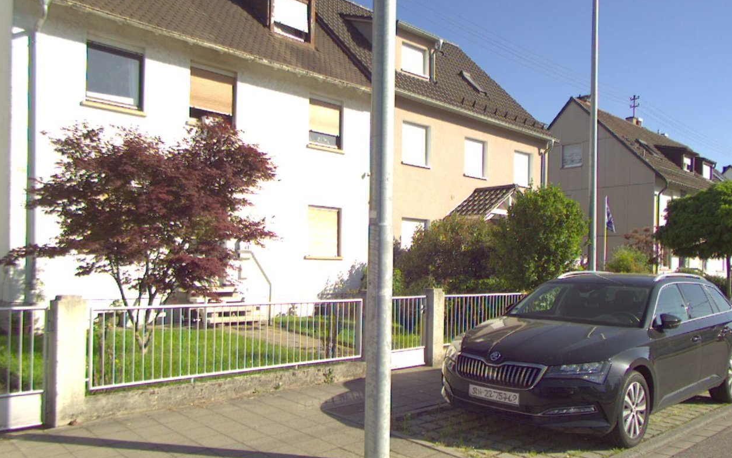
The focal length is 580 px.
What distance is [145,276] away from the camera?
7422 mm

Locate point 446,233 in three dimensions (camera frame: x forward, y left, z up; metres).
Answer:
(15.24, -2.06, -0.13)

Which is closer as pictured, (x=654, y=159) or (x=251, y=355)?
(x=251, y=355)

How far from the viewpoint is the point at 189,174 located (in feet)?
24.5

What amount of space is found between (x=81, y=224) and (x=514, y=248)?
7.54 metres

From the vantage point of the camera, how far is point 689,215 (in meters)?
22.3

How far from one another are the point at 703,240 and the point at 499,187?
1053 cm

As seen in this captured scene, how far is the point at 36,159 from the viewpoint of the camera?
33.7 ft

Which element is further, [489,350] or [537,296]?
[537,296]

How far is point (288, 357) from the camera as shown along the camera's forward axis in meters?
7.10

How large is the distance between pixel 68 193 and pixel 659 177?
29.4m

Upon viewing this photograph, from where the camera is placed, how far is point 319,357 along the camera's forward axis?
23.9ft

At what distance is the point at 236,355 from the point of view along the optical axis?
800 centimetres

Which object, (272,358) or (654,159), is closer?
(272,358)

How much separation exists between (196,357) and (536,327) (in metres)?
4.46

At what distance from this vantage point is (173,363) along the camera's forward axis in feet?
23.9

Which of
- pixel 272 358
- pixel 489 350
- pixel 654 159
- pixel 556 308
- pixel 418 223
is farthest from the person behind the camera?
pixel 654 159

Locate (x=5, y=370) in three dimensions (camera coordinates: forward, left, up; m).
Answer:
(7.01, 4.56, -1.72)

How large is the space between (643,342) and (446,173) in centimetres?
1326

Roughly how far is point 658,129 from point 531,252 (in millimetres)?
34518

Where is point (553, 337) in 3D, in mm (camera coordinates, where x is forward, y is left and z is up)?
(5349, -1693, -951)

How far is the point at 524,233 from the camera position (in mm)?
11254

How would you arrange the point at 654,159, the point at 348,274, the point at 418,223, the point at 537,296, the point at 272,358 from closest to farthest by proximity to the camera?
1. the point at 537,296
2. the point at 272,358
3. the point at 348,274
4. the point at 418,223
5. the point at 654,159
